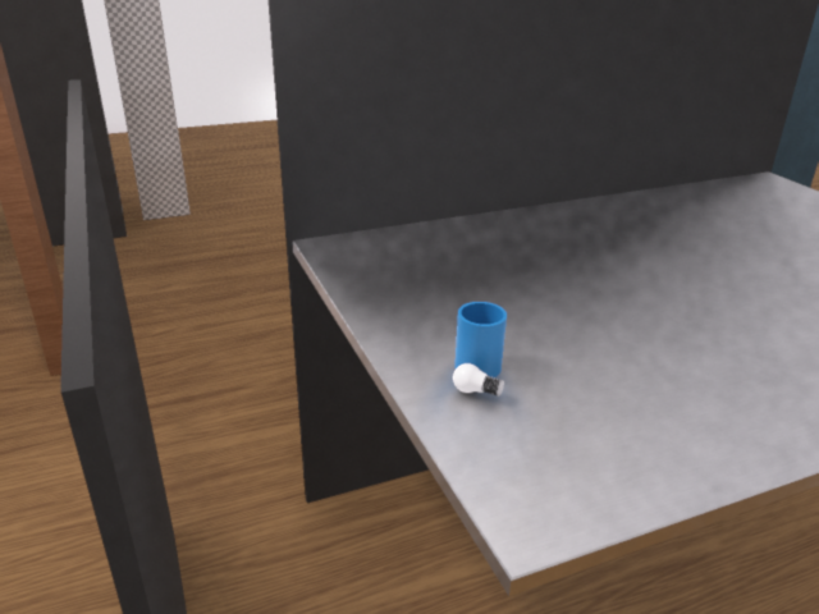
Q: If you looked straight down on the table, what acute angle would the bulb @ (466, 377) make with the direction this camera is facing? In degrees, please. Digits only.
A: 63
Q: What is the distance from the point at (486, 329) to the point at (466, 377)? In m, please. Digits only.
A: 0.078
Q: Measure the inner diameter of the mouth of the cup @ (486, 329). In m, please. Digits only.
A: 0.065
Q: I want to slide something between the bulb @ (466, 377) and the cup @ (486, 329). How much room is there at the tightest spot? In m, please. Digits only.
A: 0.007
